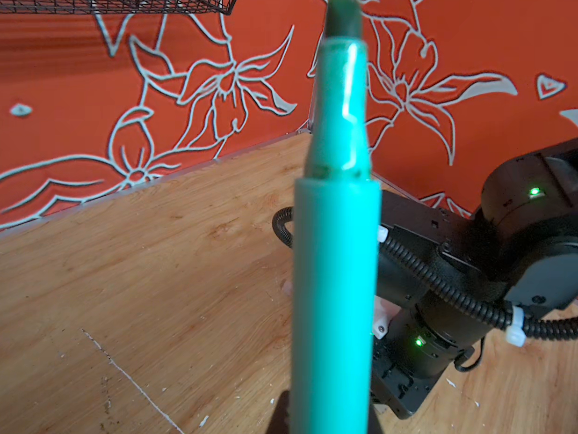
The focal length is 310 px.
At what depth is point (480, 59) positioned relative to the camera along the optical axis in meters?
0.542

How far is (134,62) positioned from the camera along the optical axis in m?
0.489

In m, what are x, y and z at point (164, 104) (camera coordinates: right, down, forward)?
(-0.203, -0.175, 0.552)

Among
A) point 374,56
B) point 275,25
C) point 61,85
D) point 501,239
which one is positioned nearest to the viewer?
point 501,239

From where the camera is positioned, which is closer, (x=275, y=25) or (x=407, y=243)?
(x=407, y=243)

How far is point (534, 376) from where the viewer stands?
383mm

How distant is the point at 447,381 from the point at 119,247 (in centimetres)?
46.5

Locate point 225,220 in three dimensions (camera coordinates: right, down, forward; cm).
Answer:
(-10.1, 0.6, 52.7)

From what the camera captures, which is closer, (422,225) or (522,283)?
(522,283)

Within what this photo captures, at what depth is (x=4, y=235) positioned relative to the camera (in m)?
0.460

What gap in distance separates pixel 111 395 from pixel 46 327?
0.112m

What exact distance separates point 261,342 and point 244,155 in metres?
0.401

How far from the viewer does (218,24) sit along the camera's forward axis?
54.5 cm

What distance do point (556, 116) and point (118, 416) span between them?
71.7 centimetres

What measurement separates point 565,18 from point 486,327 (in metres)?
0.508

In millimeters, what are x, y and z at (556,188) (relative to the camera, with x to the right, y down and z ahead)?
(149, -15, 162)

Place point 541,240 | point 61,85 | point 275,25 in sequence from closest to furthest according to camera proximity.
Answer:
1. point 541,240
2. point 61,85
3. point 275,25

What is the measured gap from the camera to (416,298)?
0.694 ft

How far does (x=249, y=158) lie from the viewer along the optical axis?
672 millimetres

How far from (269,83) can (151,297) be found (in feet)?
1.554

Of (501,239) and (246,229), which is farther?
(246,229)

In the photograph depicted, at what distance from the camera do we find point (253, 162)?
663 mm

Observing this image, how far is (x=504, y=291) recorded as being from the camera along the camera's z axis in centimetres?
17.2
